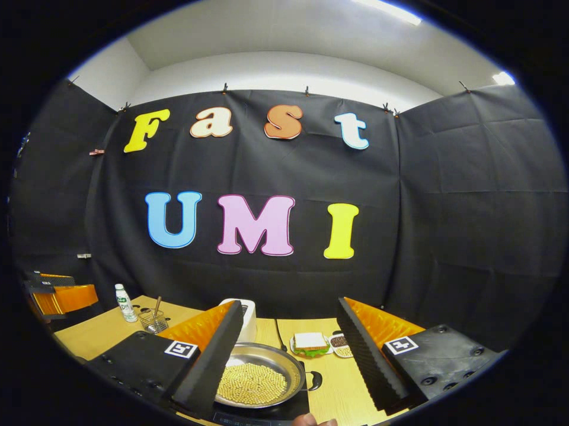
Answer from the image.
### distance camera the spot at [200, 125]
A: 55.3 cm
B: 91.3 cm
B

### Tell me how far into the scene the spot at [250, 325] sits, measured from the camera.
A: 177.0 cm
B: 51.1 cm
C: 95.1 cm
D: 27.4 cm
B

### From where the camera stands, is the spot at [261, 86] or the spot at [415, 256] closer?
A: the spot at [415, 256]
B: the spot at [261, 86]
A

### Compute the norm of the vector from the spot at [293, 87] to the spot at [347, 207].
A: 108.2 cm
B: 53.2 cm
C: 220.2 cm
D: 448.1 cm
A

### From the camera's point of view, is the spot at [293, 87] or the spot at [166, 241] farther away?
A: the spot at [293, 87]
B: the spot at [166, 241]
A

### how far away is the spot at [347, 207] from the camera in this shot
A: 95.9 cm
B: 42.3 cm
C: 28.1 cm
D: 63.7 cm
A

